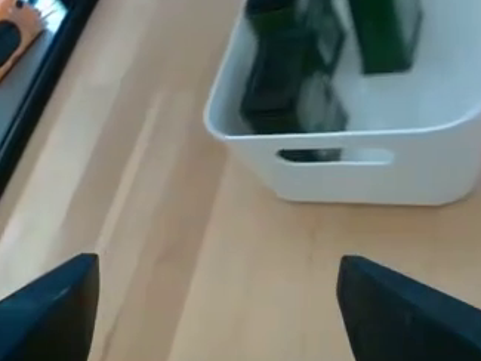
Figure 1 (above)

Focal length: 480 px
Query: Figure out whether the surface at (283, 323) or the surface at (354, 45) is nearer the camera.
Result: The surface at (283, 323)
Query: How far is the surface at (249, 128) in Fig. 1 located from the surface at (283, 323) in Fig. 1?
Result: 11.2cm
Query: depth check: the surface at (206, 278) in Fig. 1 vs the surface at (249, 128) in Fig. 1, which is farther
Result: The surface at (206, 278) in Fig. 1
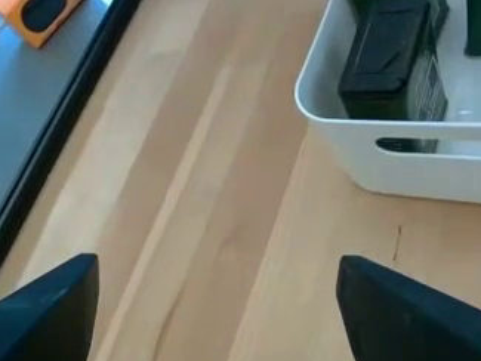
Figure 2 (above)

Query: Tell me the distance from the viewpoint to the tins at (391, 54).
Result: 23.3cm
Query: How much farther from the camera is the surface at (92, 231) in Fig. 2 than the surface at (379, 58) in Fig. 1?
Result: 5.3cm
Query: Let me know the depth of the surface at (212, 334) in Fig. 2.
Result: 28.9cm
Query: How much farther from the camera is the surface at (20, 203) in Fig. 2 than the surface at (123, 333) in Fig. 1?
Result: 10.5cm
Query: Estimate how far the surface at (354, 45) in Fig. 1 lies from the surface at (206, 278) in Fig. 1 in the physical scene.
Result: 19.6cm
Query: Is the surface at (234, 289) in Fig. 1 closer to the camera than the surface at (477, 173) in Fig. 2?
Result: No
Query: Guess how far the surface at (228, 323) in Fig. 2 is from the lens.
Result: 28.9cm
